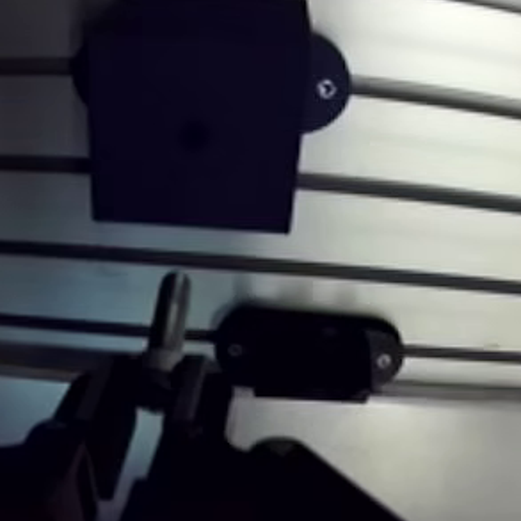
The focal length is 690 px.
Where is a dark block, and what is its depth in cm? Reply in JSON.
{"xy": [191, 66], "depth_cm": 21.2}
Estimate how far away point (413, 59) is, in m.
0.28
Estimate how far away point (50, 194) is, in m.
0.32
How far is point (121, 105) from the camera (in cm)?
22.0
